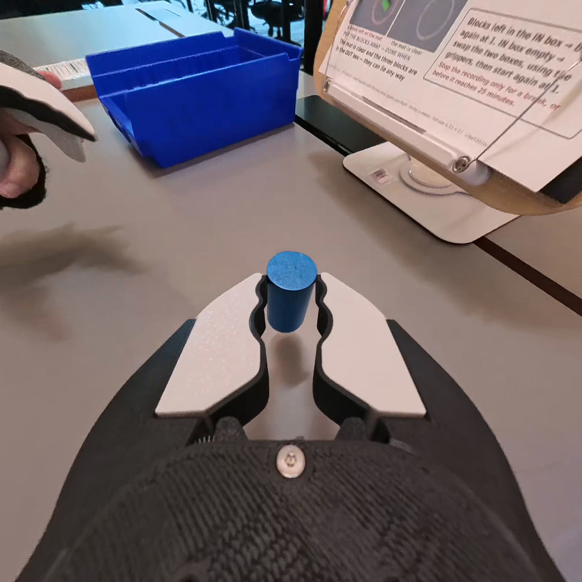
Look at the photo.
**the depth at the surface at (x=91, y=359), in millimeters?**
About 213 mm.

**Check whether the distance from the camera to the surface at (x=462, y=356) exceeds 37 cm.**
No.

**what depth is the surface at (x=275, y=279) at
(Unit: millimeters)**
About 137 mm.

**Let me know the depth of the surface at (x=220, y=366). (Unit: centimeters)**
About 7.5 cm.

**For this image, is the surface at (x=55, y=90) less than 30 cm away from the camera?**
Yes.

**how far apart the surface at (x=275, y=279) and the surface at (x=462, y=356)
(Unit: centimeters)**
About 18.0 cm.

